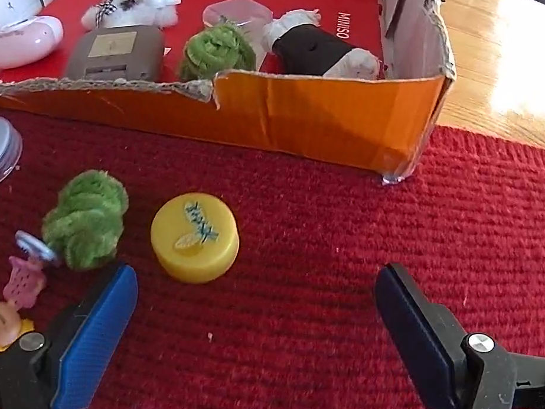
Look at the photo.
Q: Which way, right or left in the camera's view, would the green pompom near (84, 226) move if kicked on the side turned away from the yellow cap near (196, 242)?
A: right
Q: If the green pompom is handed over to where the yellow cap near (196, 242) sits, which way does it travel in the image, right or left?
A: right
